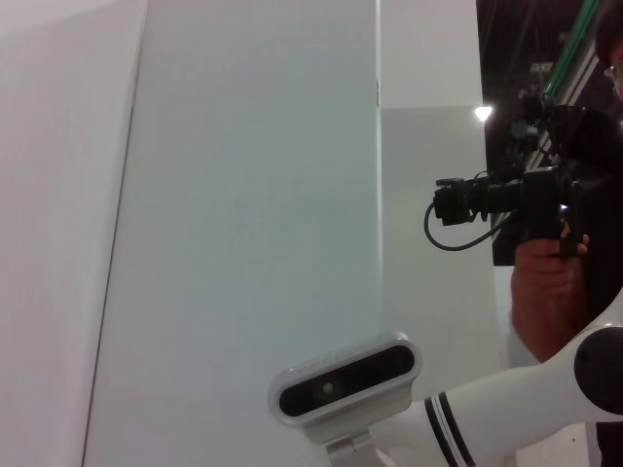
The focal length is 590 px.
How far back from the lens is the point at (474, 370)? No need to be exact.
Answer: 188 centimetres.
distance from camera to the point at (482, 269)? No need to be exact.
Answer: 196 centimetres.
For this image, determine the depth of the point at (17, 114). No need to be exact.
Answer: 66 centimetres.
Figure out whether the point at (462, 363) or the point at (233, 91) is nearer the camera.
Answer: The point at (233, 91).
